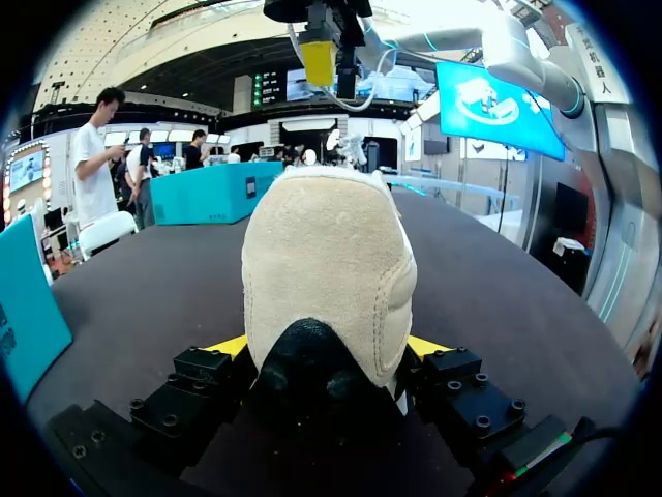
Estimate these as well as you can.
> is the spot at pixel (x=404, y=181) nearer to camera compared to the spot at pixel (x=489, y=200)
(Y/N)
Y
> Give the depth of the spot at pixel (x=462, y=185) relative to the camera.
182 cm
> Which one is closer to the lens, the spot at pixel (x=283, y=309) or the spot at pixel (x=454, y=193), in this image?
The spot at pixel (x=283, y=309)
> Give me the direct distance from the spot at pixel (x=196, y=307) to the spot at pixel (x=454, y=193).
513 cm
